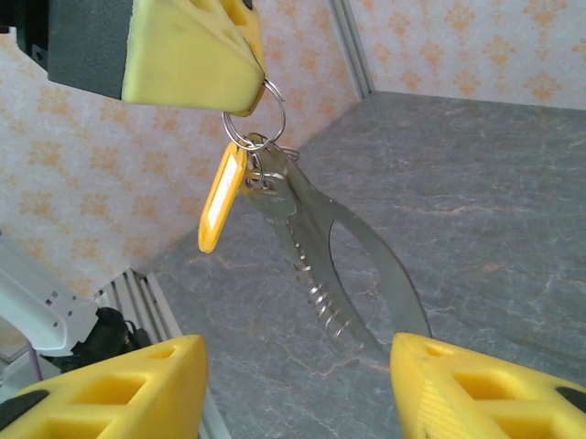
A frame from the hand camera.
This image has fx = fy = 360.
Query: Tell me how much farther the gripper must advance to line up with the yellow tag seen at (233, 166). In cm, please. Answer in JSON.
Result: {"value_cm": 5.5}
Query: Lining up with the yellow tag seen at (233, 166) — what's the left/right and up/down move for the gripper, in cm? Answer in JSON. Positive means left and down.
Result: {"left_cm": 2.3, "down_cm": -3.2}
